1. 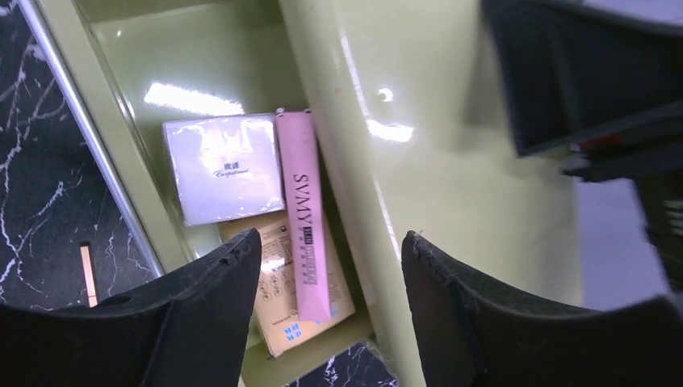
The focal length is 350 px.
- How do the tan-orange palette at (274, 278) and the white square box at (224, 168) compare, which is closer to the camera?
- the white square box
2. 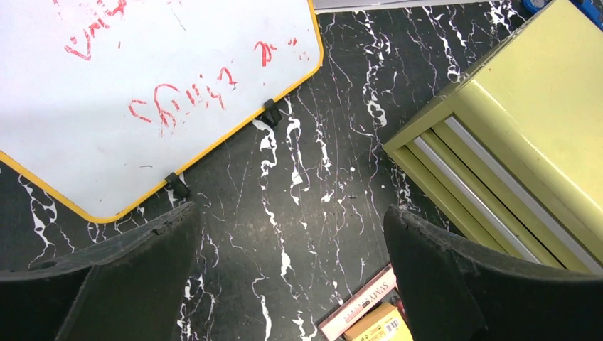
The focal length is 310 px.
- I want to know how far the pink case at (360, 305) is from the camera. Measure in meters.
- 0.369 meters
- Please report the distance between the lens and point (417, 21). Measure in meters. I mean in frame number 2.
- 0.512 meters
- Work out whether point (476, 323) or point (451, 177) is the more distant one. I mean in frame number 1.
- point (451, 177)
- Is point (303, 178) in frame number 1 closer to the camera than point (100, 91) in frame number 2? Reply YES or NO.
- YES
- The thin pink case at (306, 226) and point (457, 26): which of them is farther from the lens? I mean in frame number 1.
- the thin pink case at (306, 226)
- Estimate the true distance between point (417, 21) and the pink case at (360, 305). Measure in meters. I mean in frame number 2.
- 0.456 meters
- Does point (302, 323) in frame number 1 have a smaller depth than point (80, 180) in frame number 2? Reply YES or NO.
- YES
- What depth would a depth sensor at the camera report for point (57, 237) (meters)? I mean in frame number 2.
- 0.346 meters
